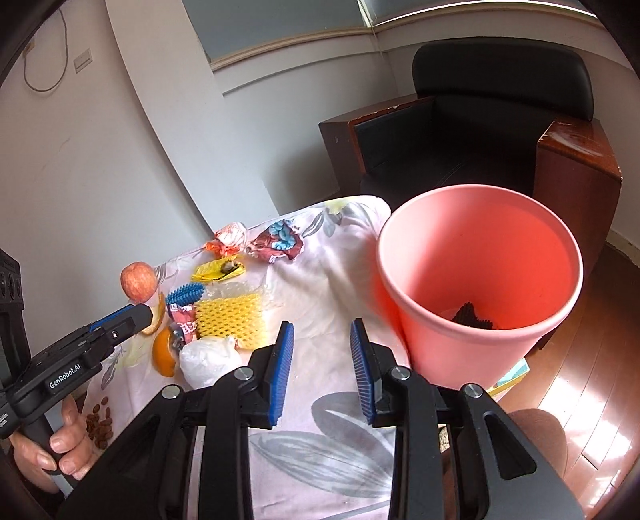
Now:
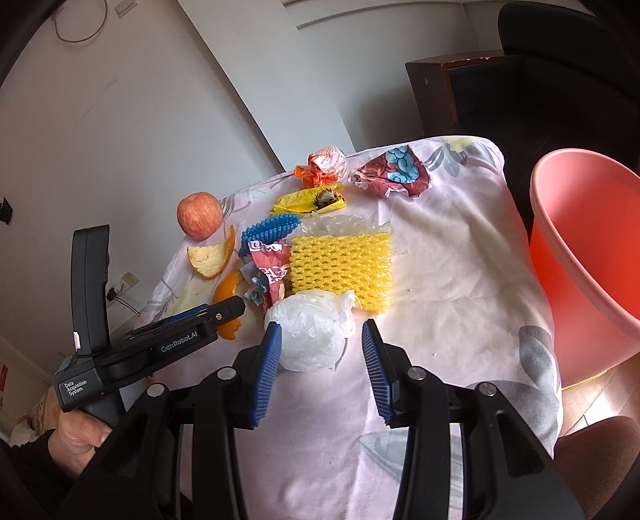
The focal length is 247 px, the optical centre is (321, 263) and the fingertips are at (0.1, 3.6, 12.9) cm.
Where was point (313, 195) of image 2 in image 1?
[219, 265]
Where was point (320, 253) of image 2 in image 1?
[215, 311]
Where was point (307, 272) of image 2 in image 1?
[208, 325]
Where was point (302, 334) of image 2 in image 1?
[200, 364]
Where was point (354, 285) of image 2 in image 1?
[239, 332]
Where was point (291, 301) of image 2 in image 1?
[193, 344]
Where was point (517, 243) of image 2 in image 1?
[365, 286]
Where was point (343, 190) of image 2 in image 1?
[243, 259]
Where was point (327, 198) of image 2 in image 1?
[229, 267]
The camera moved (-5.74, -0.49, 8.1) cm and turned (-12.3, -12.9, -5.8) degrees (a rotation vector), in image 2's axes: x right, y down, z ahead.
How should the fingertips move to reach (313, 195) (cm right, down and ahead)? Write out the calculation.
Same point in image 1: (219, 265)
Lens distortion: too large to triangulate
Depth ≈ 28.3 cm
Right of the camera ≈ -0.9 cm
Down from the camera ≈ -8.0 cm
Offset = (right, down, depth) − fingertips = (-0.9, -8.0, 28.3) − (0.1, 3.6, 12.9) = (-1.0, -11.6, 15.4) cm
Would the fingertips close on that exact spot? no
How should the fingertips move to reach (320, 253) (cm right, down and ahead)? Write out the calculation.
Same point in image 1: (215, 311)
Lens distortion: too large to triangulate
Depth ≈ 18.7 cm
Right of the camera = (x − centre x) × depth ÷ focal length = (320 − 321) × 18.7 ÷ 247 = -0.1 cm
Down from the camera = (y − centre y) × depth ÷ focal length = (253 − 263) × 18.7 ÷ 247 = -0.8 cm
Offset = (right, down, depth) − fingertips = (-0.1, -0.8, 18.7) − (0.1, 3.6, 12.9) = (-0.2, -4.4, 5.8) cm
Would the fingertips close on that exact spot? no
